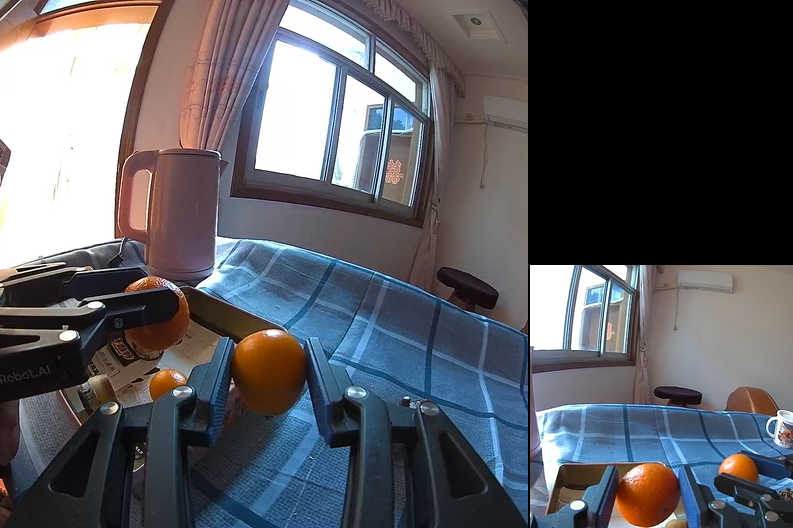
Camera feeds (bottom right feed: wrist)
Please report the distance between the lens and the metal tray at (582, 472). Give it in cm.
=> around 22.0 cm
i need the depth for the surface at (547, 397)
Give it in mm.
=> around 1115 mm
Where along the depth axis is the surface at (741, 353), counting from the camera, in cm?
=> around 237.8 cm
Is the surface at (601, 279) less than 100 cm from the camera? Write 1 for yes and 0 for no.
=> 0
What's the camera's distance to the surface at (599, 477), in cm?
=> around 23.0 cm
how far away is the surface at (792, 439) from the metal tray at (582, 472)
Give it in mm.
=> around 575 mm
